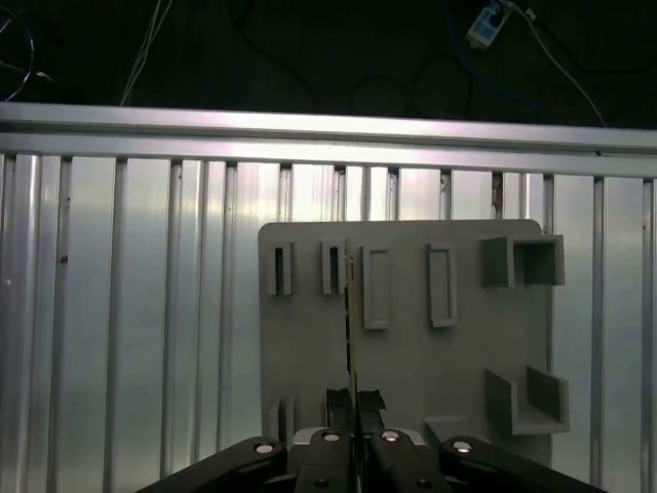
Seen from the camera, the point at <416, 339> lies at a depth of 29 centimeters.
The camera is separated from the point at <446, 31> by 117 centimeters.
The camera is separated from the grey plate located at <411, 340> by 29 centimeters.
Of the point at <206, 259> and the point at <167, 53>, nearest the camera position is the point at <206, 259>.
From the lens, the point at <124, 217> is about 30 centimeters away.
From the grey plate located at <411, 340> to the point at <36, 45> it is 136 centimeters.
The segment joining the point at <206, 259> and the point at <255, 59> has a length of 102 centimeters.
